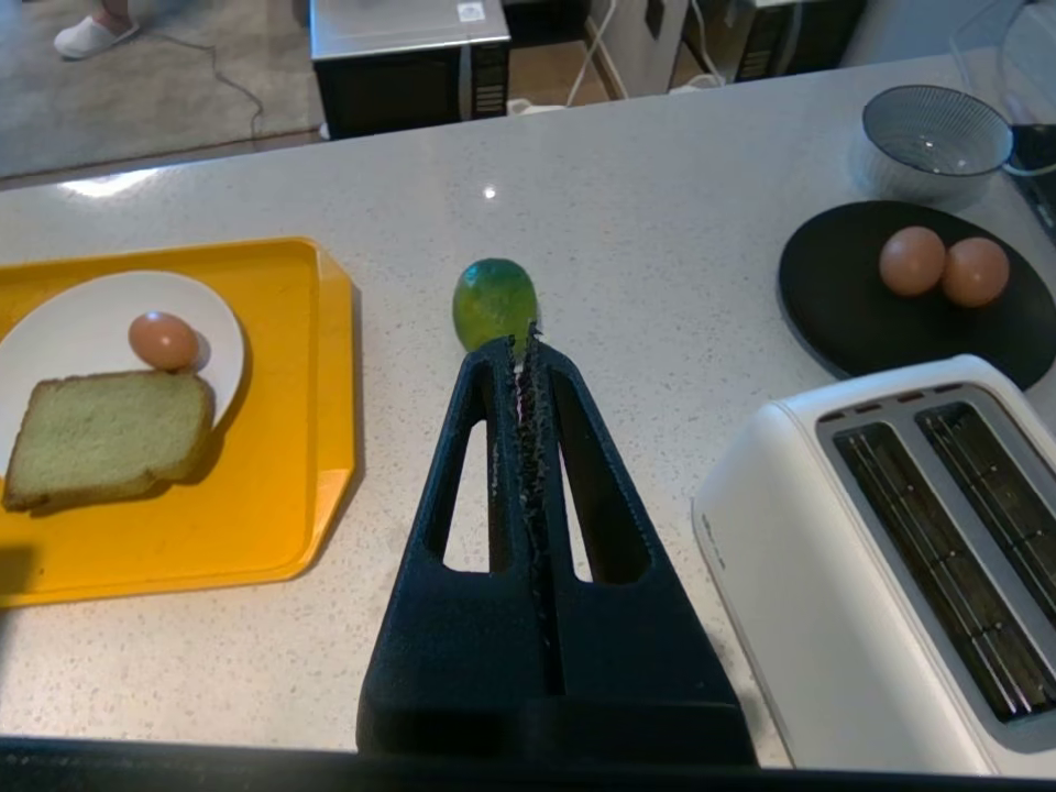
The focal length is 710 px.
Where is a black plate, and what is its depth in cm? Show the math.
Location: (923, 318)
Edge pixels: (778, 281), (1054, 302)
Span in the image = √((1054 − 778)² + (302 − 281)²) = 277 px
True span ≈ 20.2 cm
Distance = focal length × true span / span in the image = 710 × 20.2 / 277 = 51.8 cm
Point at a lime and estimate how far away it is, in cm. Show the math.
Location: (494, 303)
Edge pixels: (452, 299), (540, 314)
Span in the image = √((540 − 452)² + (314 − 299)²) = 89 px
True span ≈ 6.5 cm
Distance = focal length × true span / span in the image = 710 × 6.5 / 89 = 51.9 cm
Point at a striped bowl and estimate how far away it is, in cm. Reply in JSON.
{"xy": [935, 138], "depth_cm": 60.3}
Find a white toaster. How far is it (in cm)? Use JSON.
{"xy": [938, 551], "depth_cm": 30.7}
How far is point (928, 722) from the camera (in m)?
0.271
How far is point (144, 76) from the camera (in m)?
2.077
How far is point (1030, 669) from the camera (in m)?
0.278
